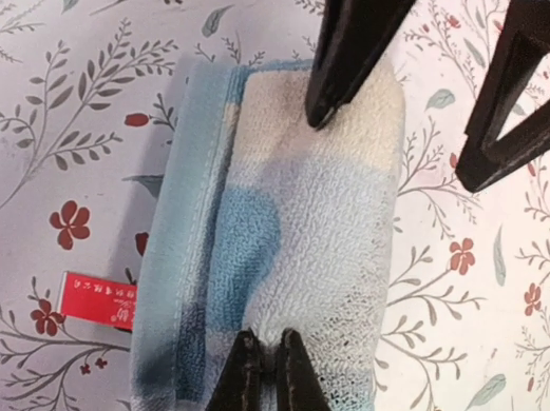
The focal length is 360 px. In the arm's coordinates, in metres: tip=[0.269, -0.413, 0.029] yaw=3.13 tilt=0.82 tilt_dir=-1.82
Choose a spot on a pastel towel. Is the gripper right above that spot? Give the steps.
Pastel towel: at (271, 241)
Going straight down, the gripper lands at: (268, 345)
Gap right in the image ≈ -0.001 m
Gap up in the image ≈ 0.029 m
Image right, in the arm's axes = (cos(yaw), sin(yaw)) = (cos(3.13), sin(3.13)) = (-1.000, 0.012)
Image up, in the arm's axes = (-sin(yaw), cos(yaw)) = (-0.012, -1.000)
Move = gap right × image right + gap up × image up = -0.001 × (-1.000, 0.012) + 0.029 × (-0.012, -1.000) = (0.001, -0.029) m
Goal = tip + move = (0.269, -0.413) + (0.001, -0.029) = (0.270, -0.442) m
Length of the move = √(0.001² + (-0.029)²) = 0.029 m
Lined up (within 0.02 m)? 0.029 ≥ 0.02, so no
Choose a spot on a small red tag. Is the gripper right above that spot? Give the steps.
Small red tag: at (93, 299)
Going straight down, the gripper lands at: (268, 345)
Gap right in the image ≈ -0.056 m
Gap up in the image ≈ 0.009 m
Image right, in the arm's axes = (cos(yaw), sin(yaw)) = (cos(3.13), sin(3.13)) = (-1.000, 0.012)
Image up, in the arm's axes = (-sin(yaw), cos(yaw)) = (-0.012, -1.000)
Move = gap right × image right + gap up × image up = -0.056 × (-1.000, 0.012) + 0.009 × (-0.012, -1.000) = (0.056, -0.010) m
Goal = tip + move = (0.269, -0.413) + (0.056, -0.010) = (0.325, -0.423) m
Length of the move = √(0.056² + (-0.010)²) = 0.057 m
Lined up (within 0.02 m)? 0.057 ≥ 0.02, so no
